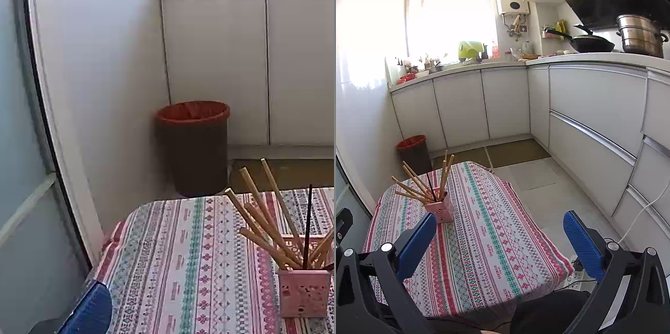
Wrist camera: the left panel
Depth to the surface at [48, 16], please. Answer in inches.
20.6 inches

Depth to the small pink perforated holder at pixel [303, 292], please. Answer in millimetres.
429 millimetres

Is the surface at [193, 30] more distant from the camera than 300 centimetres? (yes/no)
no

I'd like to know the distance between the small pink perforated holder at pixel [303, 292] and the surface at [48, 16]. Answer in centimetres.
55.7 centimetres

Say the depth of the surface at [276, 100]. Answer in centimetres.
133.3 centimetres

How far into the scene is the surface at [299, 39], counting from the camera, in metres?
1.197 metres

